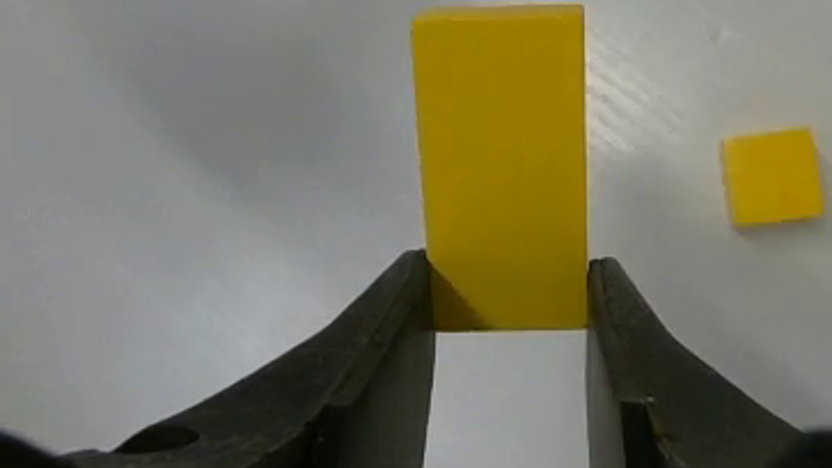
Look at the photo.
Would you mind estimating how wide the longer yellow block at pixel <496, 69> is in m?
=> 0.024
How wide does the smaller yellow block at pixel <771, 168> measure in m?
=> 0.026
Report the longest visible dimension of the longer yellow block at pixel <496, 69>. Measure in m.
=> 0.050
Which one is more in the foreground, the longer yellow block at pixel <496, 69> or the smaller yellow block at pixel <771, 168>?
=> longer yellow block
